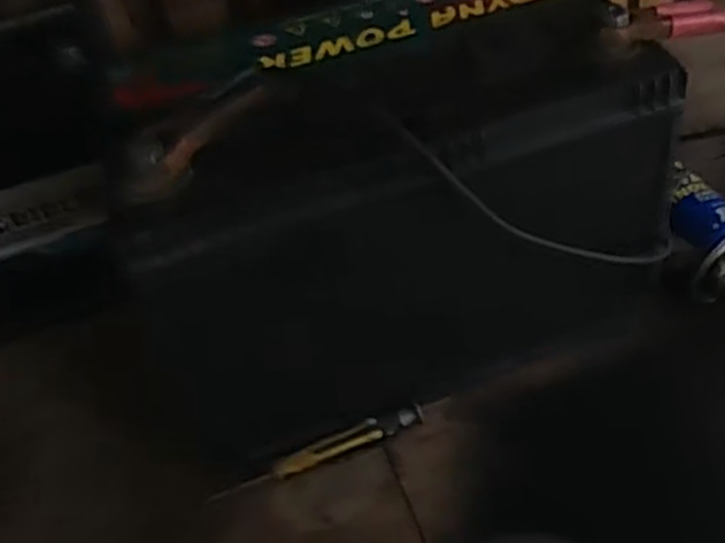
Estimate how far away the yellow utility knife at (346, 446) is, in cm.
53.4
